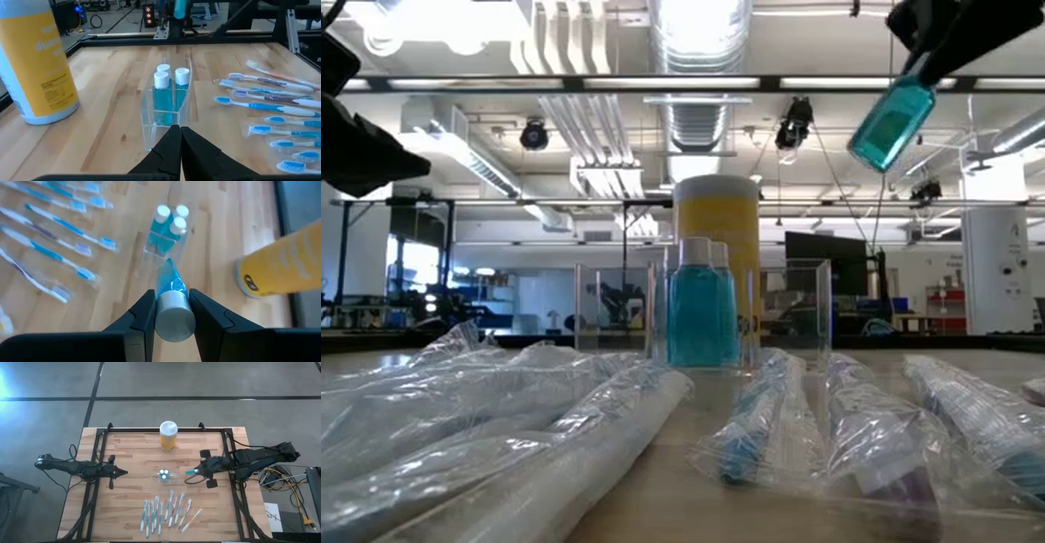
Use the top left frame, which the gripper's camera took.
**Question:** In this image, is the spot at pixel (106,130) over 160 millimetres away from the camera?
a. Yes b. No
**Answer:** a

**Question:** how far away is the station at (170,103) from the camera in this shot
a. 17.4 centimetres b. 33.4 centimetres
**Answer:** b

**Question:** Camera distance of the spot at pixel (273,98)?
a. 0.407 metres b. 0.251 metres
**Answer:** a

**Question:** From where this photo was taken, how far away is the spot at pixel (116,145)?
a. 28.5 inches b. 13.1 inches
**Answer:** b

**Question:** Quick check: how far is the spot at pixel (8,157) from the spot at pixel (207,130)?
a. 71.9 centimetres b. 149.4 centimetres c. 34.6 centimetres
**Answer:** c

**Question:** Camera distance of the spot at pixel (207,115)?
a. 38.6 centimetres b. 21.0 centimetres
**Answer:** a

